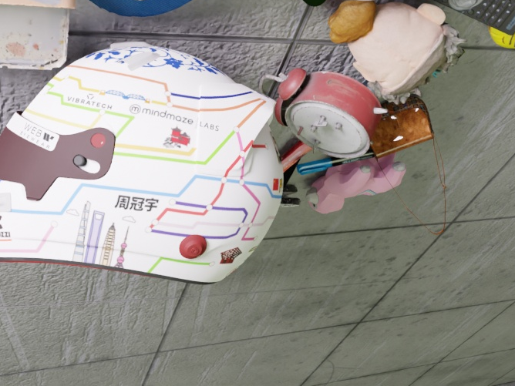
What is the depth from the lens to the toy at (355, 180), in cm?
107.7
